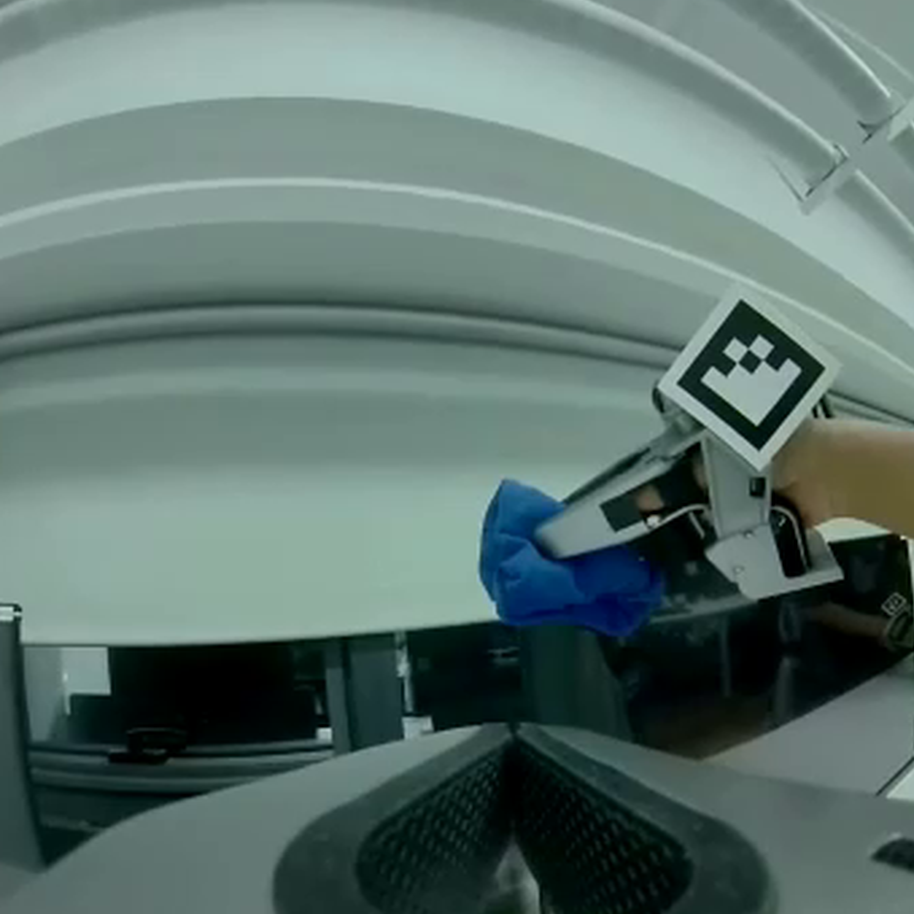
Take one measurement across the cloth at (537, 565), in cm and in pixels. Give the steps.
Physical size: about 13.4 cm
Opposite edges: (483, 530), (634, 630)
Apparent size = sqrt((634 - 483)^2 + (630 - 530)^2) = 181 px
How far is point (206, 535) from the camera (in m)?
0.57
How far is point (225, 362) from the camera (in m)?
0.64
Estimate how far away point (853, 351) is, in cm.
102.1
